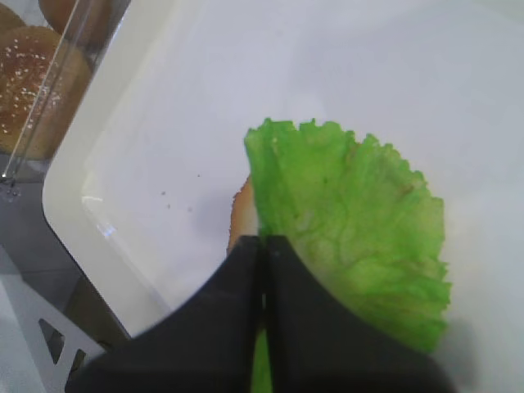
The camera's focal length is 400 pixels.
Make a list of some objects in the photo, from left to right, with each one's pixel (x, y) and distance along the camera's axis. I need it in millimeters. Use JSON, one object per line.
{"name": "sesame burger bun", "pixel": [9, 20], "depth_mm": 302}
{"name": "sesame burger bun", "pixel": [45, 96], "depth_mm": 250}
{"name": "clear plastic container", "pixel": [51, 51], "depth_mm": 274}
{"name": "sesame burger bun", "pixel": [92, 19], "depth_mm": 250}
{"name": "white tray", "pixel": [140, 188], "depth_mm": 265}

